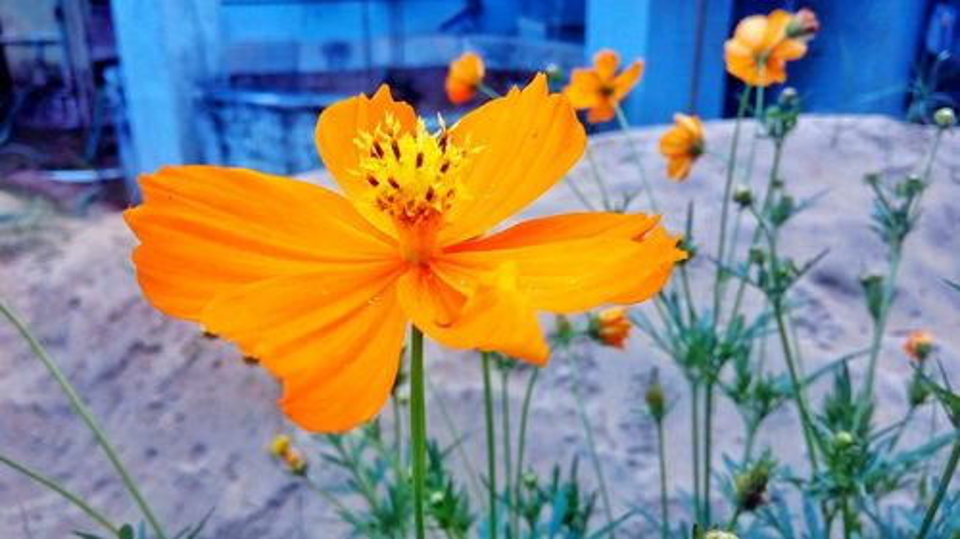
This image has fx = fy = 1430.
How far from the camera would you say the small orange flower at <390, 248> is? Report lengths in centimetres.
16.9
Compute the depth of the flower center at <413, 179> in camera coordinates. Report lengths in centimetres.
16.6
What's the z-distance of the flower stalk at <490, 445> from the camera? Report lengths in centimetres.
25.5
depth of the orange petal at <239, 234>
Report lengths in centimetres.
16.1
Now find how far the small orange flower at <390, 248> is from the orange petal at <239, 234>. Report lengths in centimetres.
1.8
